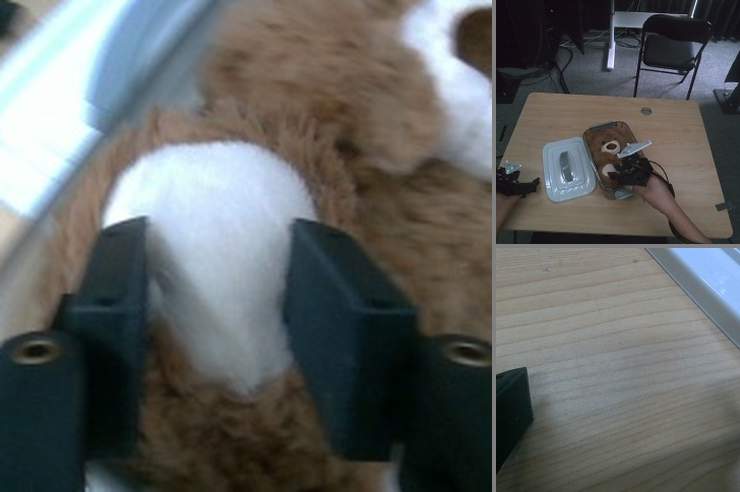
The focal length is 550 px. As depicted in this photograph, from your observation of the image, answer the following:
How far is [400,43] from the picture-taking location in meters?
0.13

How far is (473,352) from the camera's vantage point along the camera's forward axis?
0.08m

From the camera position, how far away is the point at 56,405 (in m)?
0.06

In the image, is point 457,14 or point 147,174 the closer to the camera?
point 147,174

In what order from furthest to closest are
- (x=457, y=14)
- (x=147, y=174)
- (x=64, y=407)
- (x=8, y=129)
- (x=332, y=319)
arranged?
(x=8, y=129) → (x=457, y=14) → (x=147, y=174) → (x=332, y=319) → (x=64, y=407)

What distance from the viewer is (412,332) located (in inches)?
3.00

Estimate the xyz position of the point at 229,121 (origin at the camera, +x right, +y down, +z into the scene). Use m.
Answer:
(-0.004, -0.029, 0.128)

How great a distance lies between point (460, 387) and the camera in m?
0.07

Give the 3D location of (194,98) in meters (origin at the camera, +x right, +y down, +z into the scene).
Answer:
(-0.014, -0.040, 0.148)

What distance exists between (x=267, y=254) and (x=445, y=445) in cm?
4.5

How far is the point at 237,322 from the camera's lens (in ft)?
0.32

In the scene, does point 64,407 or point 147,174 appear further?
point 147,174

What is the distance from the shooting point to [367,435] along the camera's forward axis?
0.08 m

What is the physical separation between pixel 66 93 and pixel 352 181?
221 mm

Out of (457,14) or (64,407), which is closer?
(64,407)

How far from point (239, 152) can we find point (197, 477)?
6.8 centimetres

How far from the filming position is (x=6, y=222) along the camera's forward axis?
0.874 feet

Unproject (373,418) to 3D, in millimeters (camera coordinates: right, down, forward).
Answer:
(17, 24, 78)

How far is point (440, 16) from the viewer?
0.15 metres

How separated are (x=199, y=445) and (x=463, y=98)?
105mm

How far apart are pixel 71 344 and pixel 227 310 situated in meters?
0.03

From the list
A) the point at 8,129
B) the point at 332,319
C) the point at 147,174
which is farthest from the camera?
the point at 8,129

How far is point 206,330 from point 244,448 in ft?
0.08
